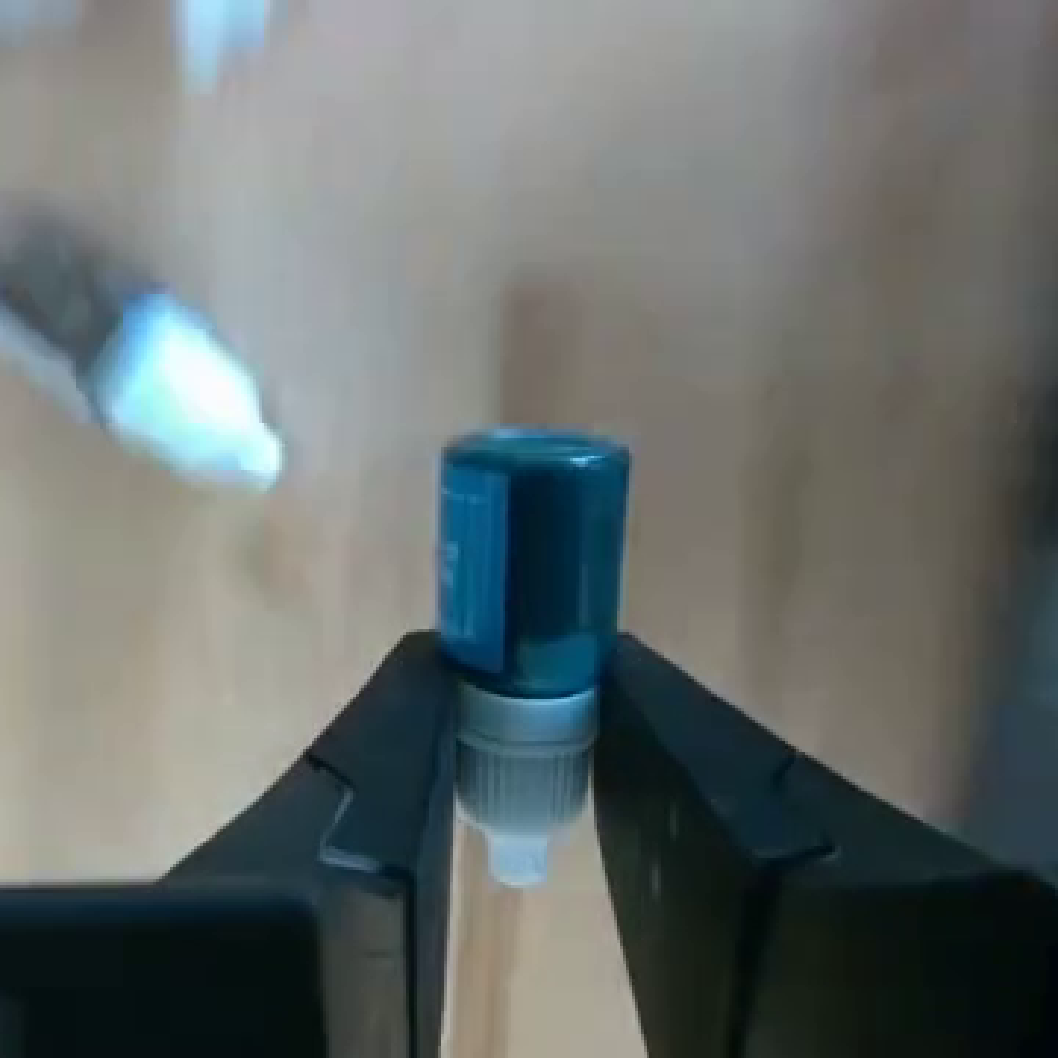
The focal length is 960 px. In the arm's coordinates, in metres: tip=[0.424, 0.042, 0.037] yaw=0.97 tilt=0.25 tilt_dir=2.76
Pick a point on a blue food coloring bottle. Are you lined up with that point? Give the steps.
Blue food coloring bottle: at (533, 553)
Where the gripper would land: (540, 690)
Gap right in the image ≈ -0.001 m
Gap up in the image ≈ 0.020 m
Image right, in the arm's axes = (cos(yaw), sin(yaw)) = (cos(0.97), sin(0.97)) = (0.565, 0.825)
Image up, in the arm's axes = (-sin(yaw), cos(yaw)) = (-0.825, 0.565)
Move = gap right × image right + gap up × image up = -0.001 × (0.565, 0.825) + 0.020 × (-0.825, 0.565) = (-0.017, 0.010) m
New position = tip + move = (0.424, 0.042) + (-0.017, 0.010) = (0.407, 0.052) m
Length of the move = √((-0.017)² + 0.010²) = 0.01972 m
Lined up (within 0.02 m)? 0.01972 < 0.02, so yes
